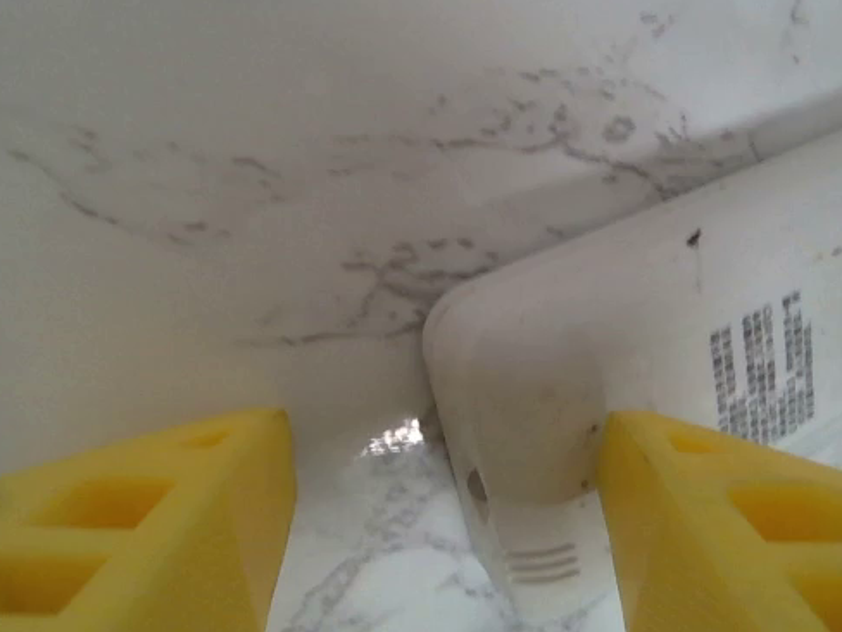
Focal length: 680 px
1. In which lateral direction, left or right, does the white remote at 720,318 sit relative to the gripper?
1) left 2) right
2
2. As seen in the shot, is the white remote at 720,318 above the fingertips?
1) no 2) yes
2
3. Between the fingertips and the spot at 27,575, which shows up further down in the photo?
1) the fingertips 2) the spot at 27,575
2
